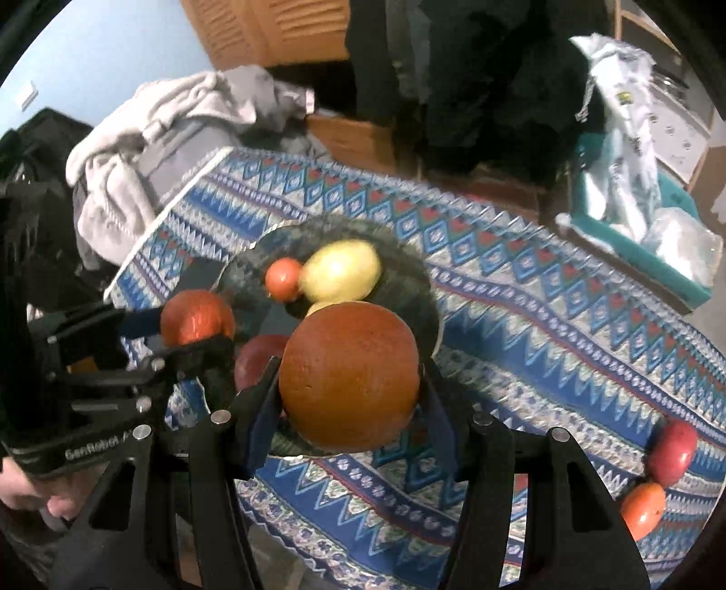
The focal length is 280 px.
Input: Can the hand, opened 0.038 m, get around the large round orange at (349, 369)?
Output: no
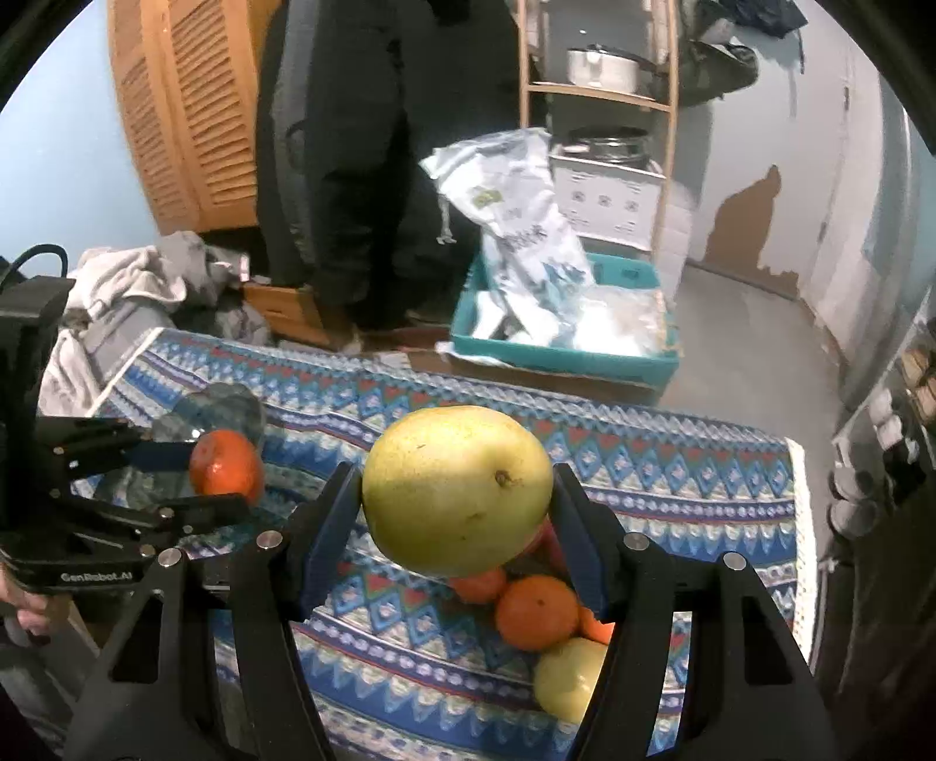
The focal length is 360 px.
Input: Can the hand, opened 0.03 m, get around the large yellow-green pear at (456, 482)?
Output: no
